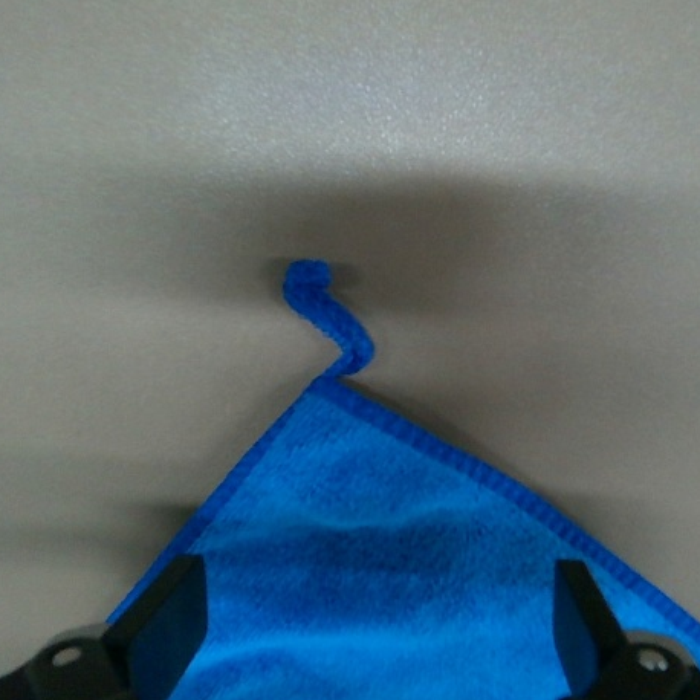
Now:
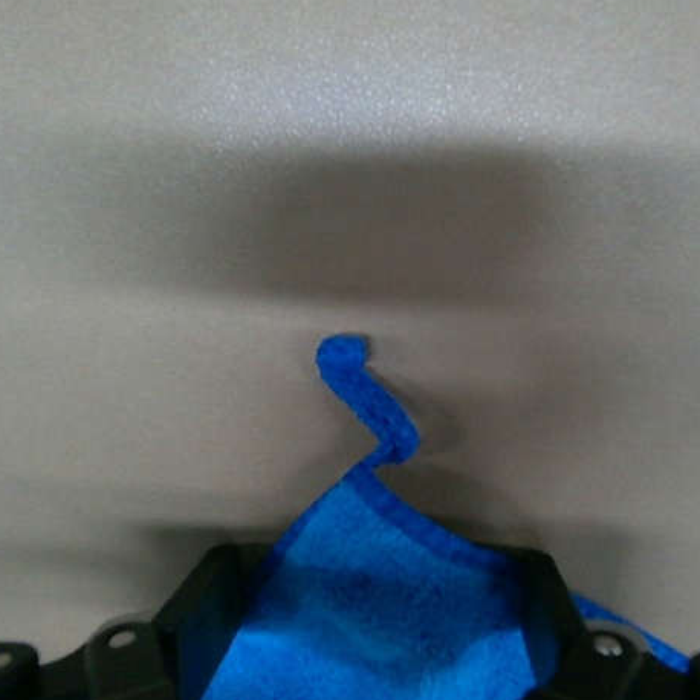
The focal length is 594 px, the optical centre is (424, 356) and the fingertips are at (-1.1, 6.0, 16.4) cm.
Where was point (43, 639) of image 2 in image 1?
[33, 620]
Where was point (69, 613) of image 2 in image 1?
[62, 591]
